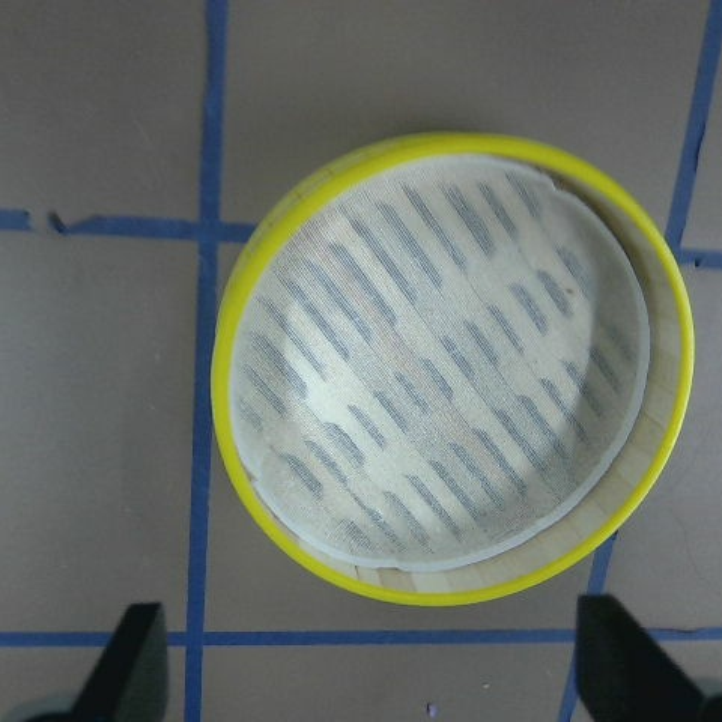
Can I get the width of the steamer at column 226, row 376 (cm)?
About 22.3 centimetres
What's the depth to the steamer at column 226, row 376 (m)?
About 0.298 metres
